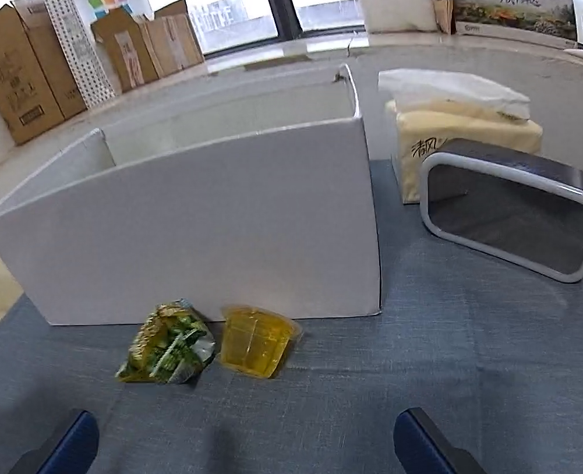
Q: How much is the distance from the green snack packet at pixel <168, 345> to the tissue pack at pixel <465, 122>? Measure in inches.
A: approximately 10.8 inches
Q: Estimate the camera's range to the dark grey-rimmed container at pixel <512, 208>. Measure in inches.
A: approximately 8.2 inches
Q: what depth is the yellow jelly cup at pixel <255, 340> at
Measure in inches.
A: approximately 7.0 inches
Q: What is the depth value of the tissue pack at pixel <465, 122>? Measure in inches.
A: approximately 10.2 inches
Q: In this picture, how far from the camera is pixel <47, 413>? Measure in inches.
A: approximately 7.1 inches
